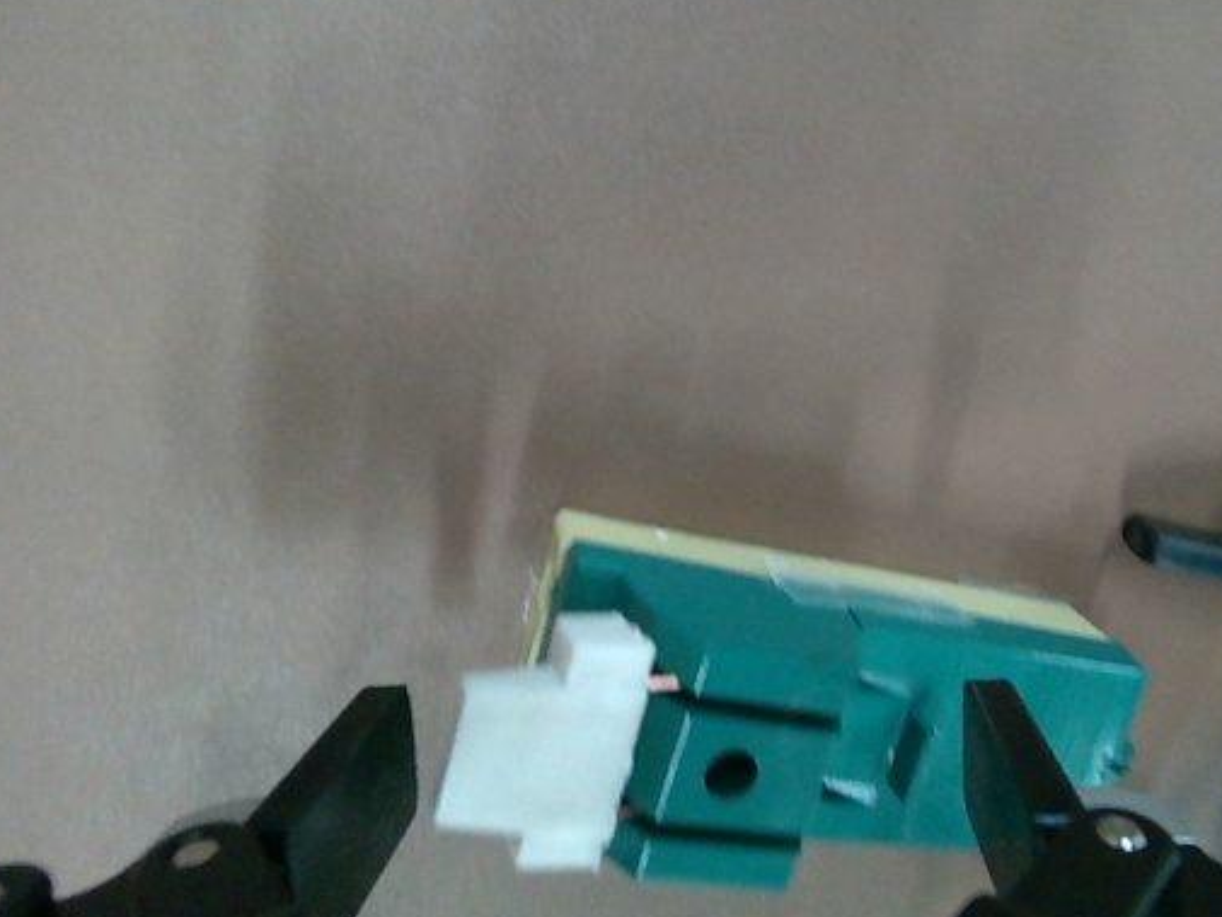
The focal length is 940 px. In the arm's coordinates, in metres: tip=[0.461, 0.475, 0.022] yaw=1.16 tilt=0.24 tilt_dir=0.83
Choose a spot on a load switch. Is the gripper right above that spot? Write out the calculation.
Load switch: at (807, 729)
Going straight down, the gripper lands at: (689, 697)
Error right in the image ≈ 0.016 m
Error up in the image ≈ 0.004 m
Image right, in the arm's axes = (cos(yaw), sin(yaw)) = (cos(1.16), sin(1.16)) = (0.399, 0.917)
Image up, in the arm's axes = (-sin(yaw), cos(yaw)) = (-0.917, 0.399)
Move = error right · image right + error up · image up = 0.016 · (0.399, 0.917) + 0.004 · (-0.917, 0.399) = (0.003, 0.016) m
Target = tip + move = (0.461, 0.475) + (0.003, 0.016) = (0.464, 0.491) m
Distance to move = √(0.003² + 0.016²) = 0.016 m
Lined up (within 0.02 m)? 0.016 < 0.02, so yes
